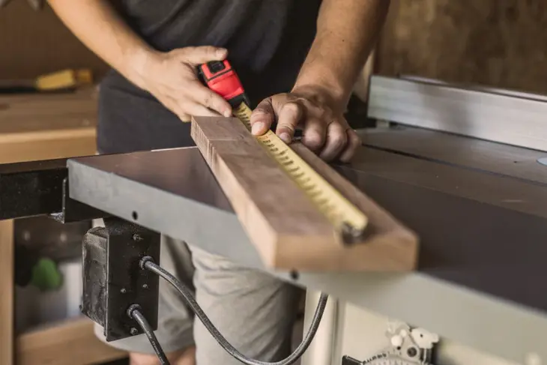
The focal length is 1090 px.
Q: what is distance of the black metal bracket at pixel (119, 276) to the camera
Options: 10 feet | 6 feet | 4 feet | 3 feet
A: 4 feet
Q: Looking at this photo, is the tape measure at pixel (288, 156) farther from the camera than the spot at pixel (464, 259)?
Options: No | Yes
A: Yes
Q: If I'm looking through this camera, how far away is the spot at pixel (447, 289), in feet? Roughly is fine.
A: 3 feet
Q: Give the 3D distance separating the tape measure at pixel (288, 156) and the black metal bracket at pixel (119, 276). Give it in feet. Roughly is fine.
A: 1 foot
